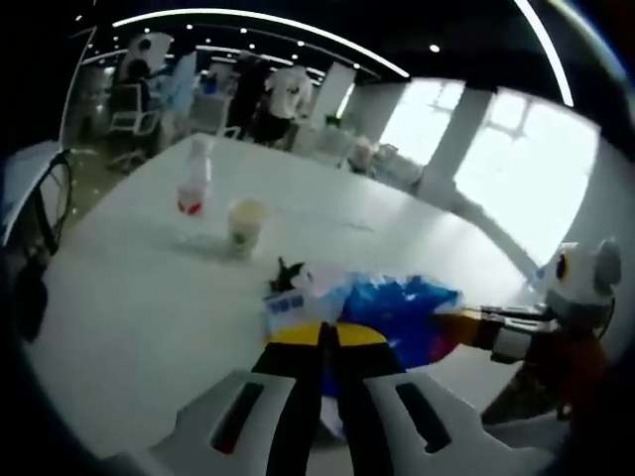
Q1. Let me know the depth of the point at column 426, row 110. Answer in m. Number only.
A1. 3.03

Q2. Depth of the point at column 449, row 101 from the viewer, in m? Number only.
A2. 2.53

Q3. Which sits in front relative to the camera, the point at column 445, row 157 or the point at column 366, row 89?
A3. point at column 445, row 157

Q4. I want to know how far the point at column 441, row 132 is from the camera. Answer in m. Number only.
A4. 2.72

Q5. Range to the point at column 276, row 139, in m? Number only.
A5. 2.43

Q6. From where this photo was taken, how far away is the point at column 445, row 77, in m? Number only.
A6. 2.53

